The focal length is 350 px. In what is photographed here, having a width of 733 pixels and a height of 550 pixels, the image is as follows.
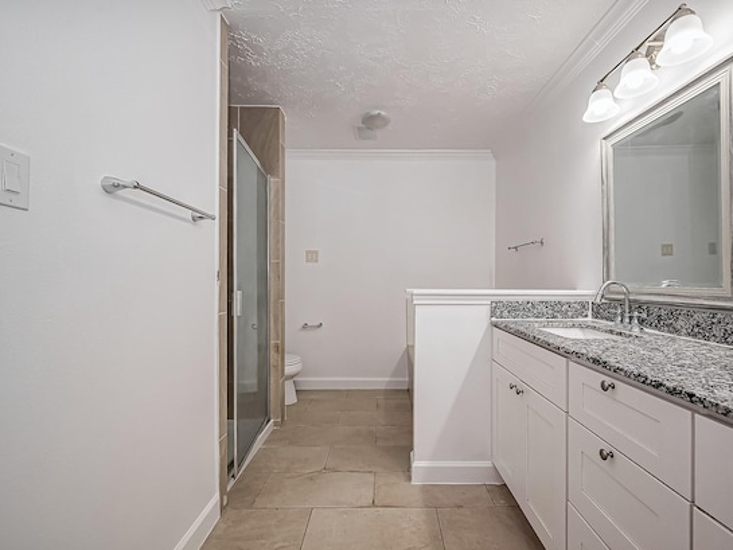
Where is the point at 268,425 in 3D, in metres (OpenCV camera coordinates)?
(-0.68, 1.05, 2.52)

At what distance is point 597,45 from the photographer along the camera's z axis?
1733mm

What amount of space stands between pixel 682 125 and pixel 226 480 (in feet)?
8.15

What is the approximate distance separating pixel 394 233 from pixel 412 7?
2.08 metres

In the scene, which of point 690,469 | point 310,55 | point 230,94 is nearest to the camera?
point 690,469

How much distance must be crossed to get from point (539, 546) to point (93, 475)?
1.56m

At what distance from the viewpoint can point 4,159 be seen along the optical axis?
71 centimetres

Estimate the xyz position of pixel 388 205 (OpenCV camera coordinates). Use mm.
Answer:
(228, -700, 3519)

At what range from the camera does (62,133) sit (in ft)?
2.77

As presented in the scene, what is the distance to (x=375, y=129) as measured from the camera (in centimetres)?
288

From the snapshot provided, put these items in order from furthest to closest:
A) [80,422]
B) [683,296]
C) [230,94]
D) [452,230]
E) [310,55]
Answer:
[452,230]
[230,94]
[310,55]
[683,296]
[80,422]

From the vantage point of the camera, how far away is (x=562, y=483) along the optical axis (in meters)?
1.10

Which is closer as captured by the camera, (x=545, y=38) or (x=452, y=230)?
(x=545, y=38)

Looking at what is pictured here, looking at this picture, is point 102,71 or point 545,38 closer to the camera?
point 102,71

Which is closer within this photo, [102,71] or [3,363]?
[3,363]

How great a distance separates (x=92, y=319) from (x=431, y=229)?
296 cm

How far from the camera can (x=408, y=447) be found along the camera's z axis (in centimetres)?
225

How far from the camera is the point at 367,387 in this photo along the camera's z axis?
349 cm

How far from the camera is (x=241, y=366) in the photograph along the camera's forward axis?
204 cm

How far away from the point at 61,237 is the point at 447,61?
1987mm

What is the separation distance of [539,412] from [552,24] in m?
1.80

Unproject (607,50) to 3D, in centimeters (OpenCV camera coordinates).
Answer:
(122, -114, 171)

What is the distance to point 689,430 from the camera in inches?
25.8
